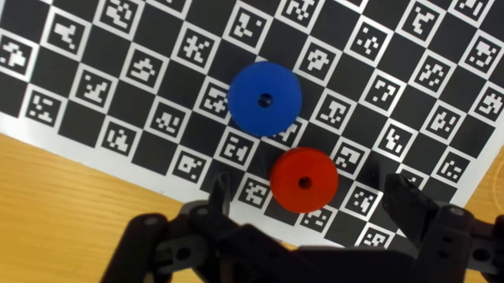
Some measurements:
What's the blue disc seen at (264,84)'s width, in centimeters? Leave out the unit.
3.7
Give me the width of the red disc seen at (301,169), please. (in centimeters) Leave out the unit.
3.6
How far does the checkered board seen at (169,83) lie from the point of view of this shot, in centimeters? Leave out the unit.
15.1
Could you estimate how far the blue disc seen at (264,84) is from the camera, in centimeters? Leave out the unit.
14.3
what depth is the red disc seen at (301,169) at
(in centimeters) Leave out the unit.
15.3
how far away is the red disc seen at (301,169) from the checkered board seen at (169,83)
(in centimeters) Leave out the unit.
8.3
